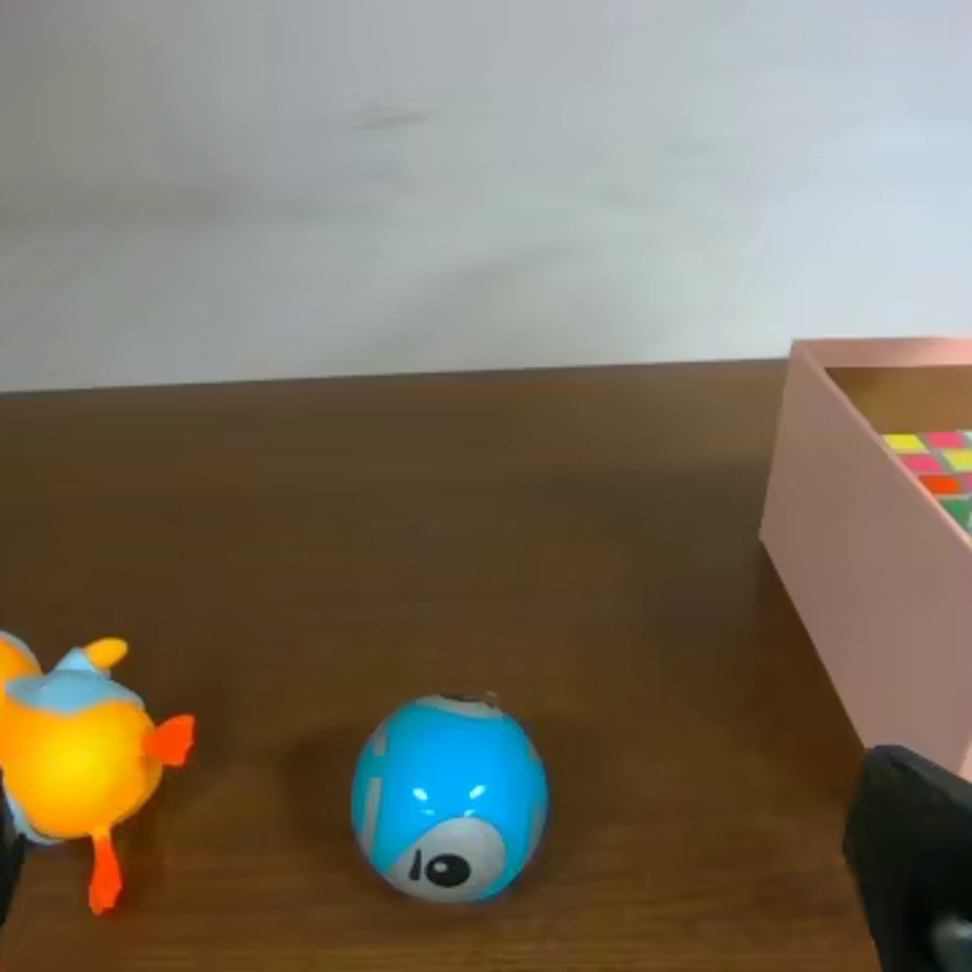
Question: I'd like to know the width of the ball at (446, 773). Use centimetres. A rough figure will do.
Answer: About 6 cm.

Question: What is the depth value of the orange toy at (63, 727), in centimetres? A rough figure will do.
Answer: About 27 cm.

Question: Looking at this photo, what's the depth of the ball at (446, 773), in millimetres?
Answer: About 244 mm.

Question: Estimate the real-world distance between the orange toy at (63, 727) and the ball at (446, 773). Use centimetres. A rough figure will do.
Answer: About 12 cm.

